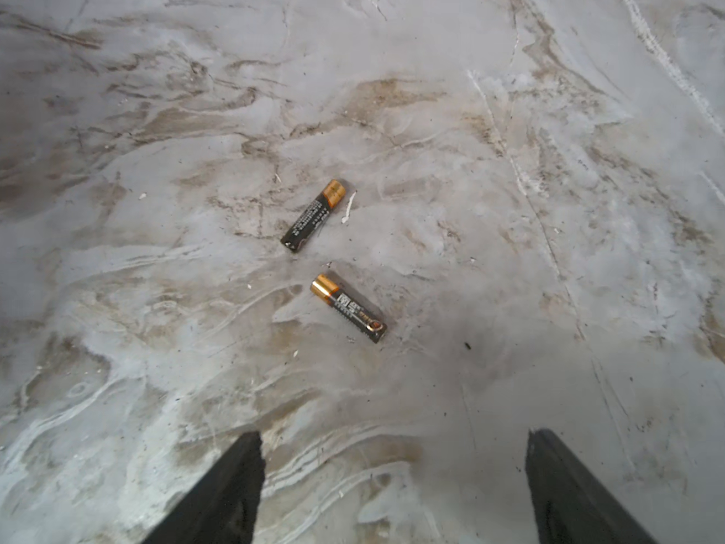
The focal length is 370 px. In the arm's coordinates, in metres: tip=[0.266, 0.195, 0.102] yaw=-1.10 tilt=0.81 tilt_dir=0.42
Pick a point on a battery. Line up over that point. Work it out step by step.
Battery: pixel (326, 289)
Going straight down, the gripper lands at: (383, 418)
Offset right in the image ≈ -0.030 m
Offset up in the image ≈ 0.057 m
Image right, in the arm's axes = (cos(yaw), sin(yaw)) = (cos(-1.10), sin(-1.10)) = (0.454, -0.891)
Image up, in the arm's axes = (-sin(yaw), cos(yaw)) = (0.891, 0.454)
Move = offset right × image right + offset up × image up = -0.030 × (0.454, -0.891) + 0.057 × (0.891, 0.454) = (0.037, 0.053) m
Target = tip + move = (0.266, 0.195) + (0.037, 0.053) = (0.303, 0.248) m
Distance to move = √(0.037² + 0.053²) = 0.065 m
Lined up before the move (within 0.02 m)? 0.065 ≥ 0.02, so no
